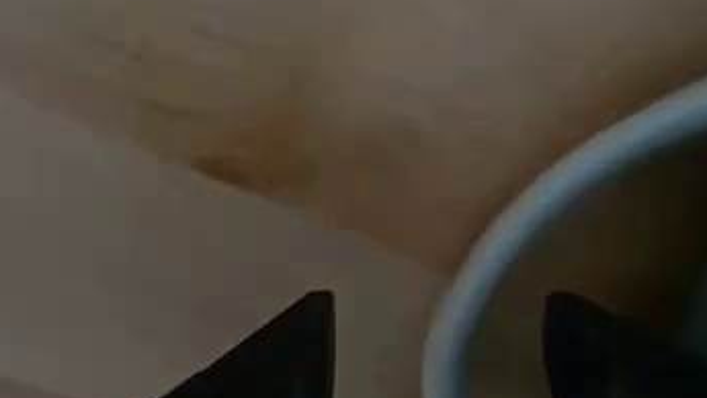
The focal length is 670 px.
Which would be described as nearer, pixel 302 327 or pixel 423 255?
pixel 302 327

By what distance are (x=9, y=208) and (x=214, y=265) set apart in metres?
0.03

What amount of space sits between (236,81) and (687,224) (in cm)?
8.8

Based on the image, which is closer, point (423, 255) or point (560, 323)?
point (560, 323)

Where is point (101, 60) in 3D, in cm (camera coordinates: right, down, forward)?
(-4.0, -2.2, 10.8)

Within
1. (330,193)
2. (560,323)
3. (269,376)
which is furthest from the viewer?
(330,193)

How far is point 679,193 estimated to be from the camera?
122 mm

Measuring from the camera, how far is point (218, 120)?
113 mm

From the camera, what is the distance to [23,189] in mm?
110

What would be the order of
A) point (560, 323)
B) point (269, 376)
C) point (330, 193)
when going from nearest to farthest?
point (269, 376), point (560, 323), point (330, 193)

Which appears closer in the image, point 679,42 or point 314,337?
point 314,337

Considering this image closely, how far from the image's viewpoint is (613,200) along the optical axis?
0.395 feet

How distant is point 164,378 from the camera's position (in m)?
0.12

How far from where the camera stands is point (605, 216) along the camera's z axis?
0.12 metres

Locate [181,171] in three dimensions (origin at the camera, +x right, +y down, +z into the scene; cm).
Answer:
(-2.9, -0.5, 11.3)

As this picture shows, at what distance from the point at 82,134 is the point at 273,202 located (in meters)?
0.03

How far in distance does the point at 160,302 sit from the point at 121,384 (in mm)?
17

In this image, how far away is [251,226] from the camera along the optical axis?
0.384ft

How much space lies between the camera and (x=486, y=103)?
0.390 ft

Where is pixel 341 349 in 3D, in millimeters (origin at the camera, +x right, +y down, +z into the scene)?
(-2, 28, 124)

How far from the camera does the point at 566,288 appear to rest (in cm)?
12.5

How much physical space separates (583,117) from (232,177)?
0.213 ft

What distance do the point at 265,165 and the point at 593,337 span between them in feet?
0.20
